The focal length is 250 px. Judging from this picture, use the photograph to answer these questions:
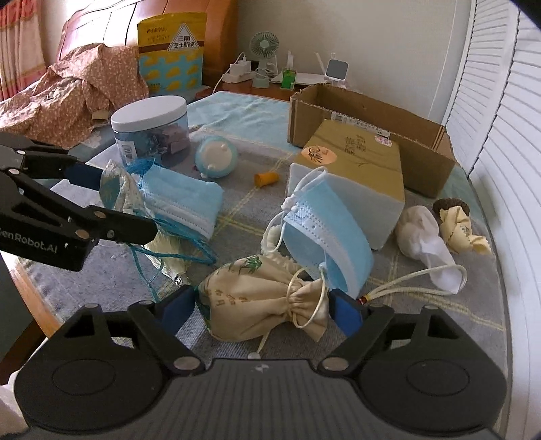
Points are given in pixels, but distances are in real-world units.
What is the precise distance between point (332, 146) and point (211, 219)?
0.123 m

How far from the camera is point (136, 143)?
0.814ft

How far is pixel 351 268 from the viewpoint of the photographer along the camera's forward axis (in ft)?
0.505

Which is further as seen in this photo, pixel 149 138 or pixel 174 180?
pixel 149 138

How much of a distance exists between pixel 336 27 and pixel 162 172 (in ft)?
3.081

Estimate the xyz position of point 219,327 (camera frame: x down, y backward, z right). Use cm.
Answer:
(4.8, -12.0, -2.1)

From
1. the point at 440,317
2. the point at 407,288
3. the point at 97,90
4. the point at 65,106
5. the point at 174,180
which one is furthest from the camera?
the point at 97,90

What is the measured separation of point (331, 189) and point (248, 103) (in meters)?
0.370

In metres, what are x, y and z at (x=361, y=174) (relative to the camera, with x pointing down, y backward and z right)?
(-0.045, -0.182, 0.078)

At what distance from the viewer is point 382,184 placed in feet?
0.582

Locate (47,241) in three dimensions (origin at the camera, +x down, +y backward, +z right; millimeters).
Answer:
(4, -78, -91)

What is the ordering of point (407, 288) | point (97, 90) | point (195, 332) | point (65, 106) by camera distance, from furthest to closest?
point (97, 90) > point (65, 106) > point (407, 288) > point (195, 332)

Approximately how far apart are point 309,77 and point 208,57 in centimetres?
38.4

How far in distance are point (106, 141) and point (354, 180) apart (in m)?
0.617

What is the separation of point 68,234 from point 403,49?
104.6cm

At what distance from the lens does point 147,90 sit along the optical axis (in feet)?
2.232

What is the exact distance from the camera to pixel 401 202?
6.57 inches

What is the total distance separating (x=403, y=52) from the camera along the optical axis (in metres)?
0.634

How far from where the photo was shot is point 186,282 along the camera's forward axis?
0.173 m

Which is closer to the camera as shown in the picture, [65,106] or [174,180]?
[174,180]

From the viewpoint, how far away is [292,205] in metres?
0.166

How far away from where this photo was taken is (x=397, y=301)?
17.1 centimetres

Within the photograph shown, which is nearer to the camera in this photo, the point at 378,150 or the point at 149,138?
the point at 378,150
